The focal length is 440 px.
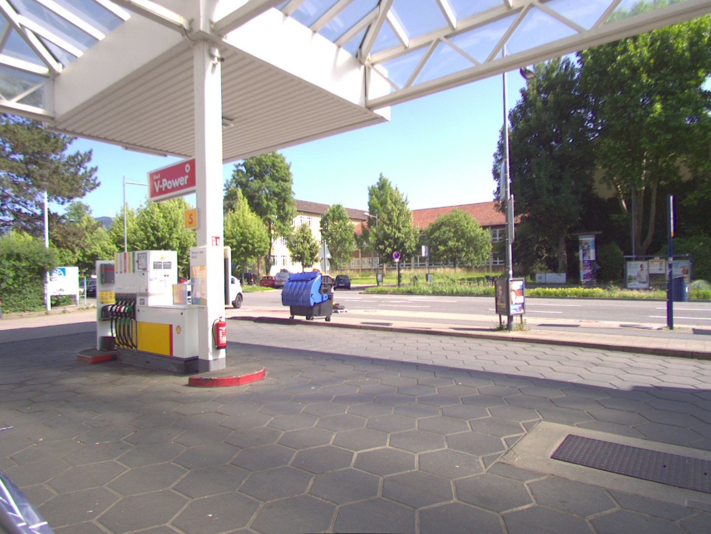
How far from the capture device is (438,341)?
947 centimetres

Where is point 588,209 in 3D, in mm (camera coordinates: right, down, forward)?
(22817, -5436, 43565)

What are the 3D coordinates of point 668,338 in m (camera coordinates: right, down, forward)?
(7.11, 1.57, 10.10)

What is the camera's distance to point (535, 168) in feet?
118

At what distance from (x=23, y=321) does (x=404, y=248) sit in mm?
27213

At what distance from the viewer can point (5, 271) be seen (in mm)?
18277

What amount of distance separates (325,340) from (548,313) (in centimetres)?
1158

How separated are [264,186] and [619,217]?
46.5 metres

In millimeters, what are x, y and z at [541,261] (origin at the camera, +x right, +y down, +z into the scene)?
(18222, -469, 43504)

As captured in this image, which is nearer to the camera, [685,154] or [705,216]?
[685,154]

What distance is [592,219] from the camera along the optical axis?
43.5 m

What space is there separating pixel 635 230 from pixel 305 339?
39.1 metres

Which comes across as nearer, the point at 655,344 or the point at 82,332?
the point at 655,344

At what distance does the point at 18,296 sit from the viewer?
18839 millimetres

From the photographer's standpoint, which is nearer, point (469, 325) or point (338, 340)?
point (338, 340)

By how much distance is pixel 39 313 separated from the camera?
19.3 meters

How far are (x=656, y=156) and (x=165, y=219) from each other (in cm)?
3794

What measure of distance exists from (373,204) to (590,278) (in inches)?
1212

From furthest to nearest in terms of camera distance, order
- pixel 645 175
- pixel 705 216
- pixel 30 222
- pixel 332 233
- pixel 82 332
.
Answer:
pixel 332 233
pixel 705 216
pixel 645 175
pixel 30 222
pixel 82 332

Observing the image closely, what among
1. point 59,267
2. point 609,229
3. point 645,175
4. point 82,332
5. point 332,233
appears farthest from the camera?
point 332,233

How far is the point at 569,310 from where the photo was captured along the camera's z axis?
18921 mm

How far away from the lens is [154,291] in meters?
7.49

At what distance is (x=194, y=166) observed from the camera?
22.5ft
